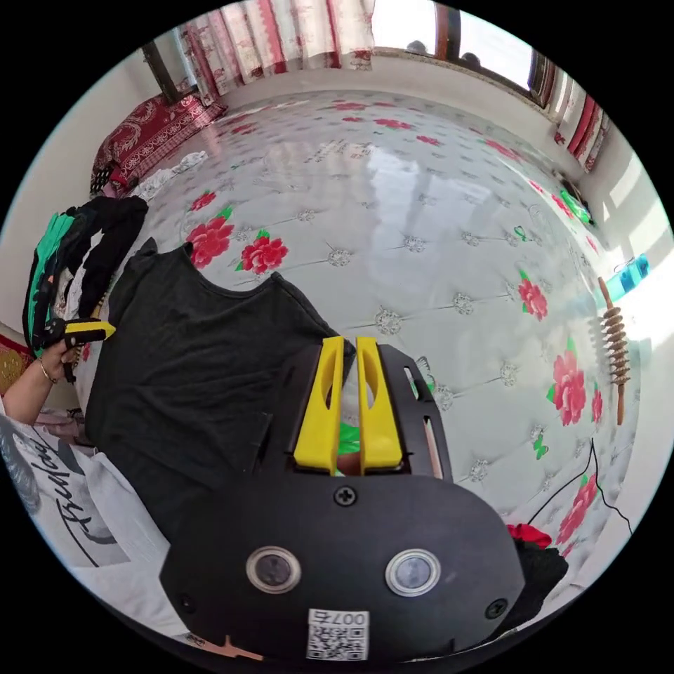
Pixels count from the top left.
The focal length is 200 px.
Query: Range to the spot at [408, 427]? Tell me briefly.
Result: Its depth is about 2.6 inches.
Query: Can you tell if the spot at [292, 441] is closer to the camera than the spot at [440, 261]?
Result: yes
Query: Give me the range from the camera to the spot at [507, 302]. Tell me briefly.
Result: Maybe 9.7 inches.
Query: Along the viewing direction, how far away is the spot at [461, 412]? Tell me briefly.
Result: The depth is 8.4 inches.
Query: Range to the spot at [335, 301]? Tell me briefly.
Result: Roughly 10.4 inches.
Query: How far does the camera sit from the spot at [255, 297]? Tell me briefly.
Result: The depth is 10.4 inches.
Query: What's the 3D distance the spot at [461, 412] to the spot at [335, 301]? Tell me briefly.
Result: 8.8 inches
